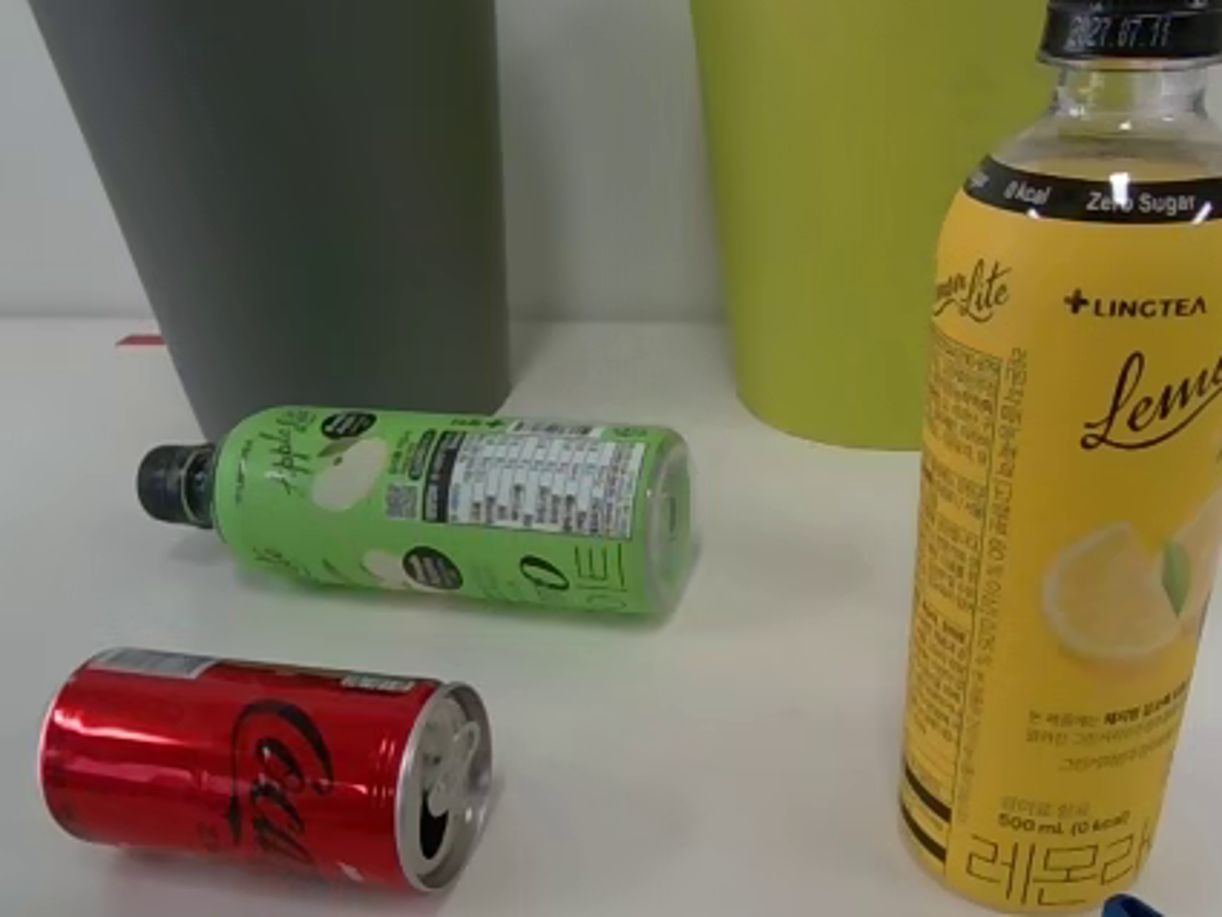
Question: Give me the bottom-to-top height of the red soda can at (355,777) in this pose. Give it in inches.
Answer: 2.1

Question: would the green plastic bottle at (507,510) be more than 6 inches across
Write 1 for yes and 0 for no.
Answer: 0

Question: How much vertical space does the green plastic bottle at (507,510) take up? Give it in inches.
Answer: 2.5

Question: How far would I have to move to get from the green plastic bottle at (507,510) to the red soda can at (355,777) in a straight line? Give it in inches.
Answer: 5.0

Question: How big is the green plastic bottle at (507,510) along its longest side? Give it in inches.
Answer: 8.3

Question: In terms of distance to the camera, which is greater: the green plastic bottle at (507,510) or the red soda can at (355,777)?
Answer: green plastic bottle

